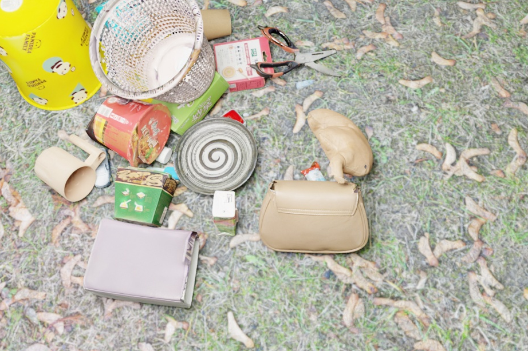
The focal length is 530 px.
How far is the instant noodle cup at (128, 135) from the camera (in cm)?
107.0
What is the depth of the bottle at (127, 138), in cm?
115.4
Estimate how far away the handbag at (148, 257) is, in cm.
101.1
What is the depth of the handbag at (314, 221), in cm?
100.0
